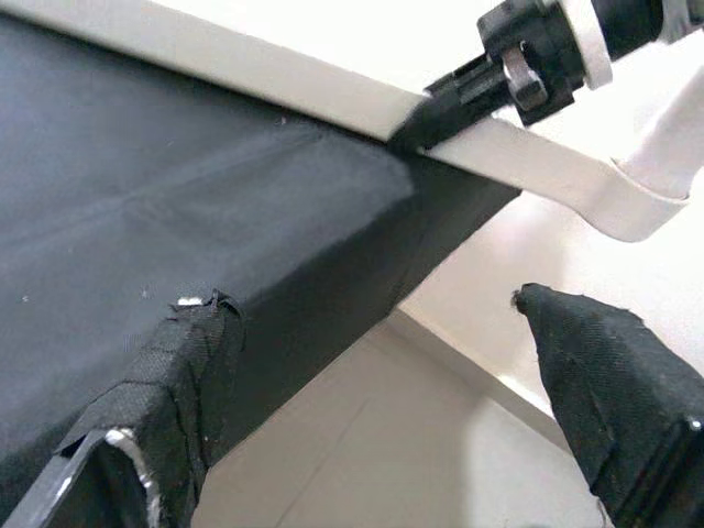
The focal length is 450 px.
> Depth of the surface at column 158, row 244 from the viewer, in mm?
around 197 millimeters
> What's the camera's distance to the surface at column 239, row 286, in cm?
around 19.3 centimeters
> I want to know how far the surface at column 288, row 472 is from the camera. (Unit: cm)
around 81.8 centimeters
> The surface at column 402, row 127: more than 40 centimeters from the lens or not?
no
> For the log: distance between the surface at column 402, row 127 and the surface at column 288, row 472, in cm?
around 72.8 centimeters
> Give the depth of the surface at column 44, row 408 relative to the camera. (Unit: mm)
around 143 millimeters
